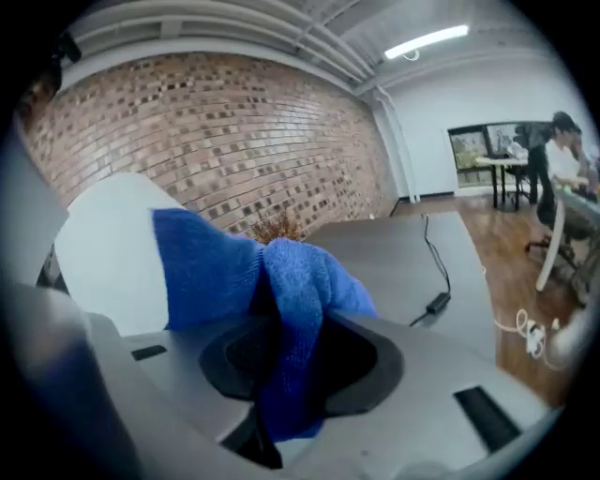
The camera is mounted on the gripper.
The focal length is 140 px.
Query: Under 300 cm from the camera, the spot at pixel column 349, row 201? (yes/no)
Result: yes
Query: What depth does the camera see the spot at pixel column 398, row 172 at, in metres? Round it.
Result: roughly 2.68 m
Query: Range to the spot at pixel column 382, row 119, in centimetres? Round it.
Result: roughly 228 cm
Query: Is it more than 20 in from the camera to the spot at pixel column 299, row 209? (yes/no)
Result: yes
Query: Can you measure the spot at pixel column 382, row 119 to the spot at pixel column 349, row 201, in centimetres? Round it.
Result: roughly 270 cm
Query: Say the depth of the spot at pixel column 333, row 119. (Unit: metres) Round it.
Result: roughly 1.34 m
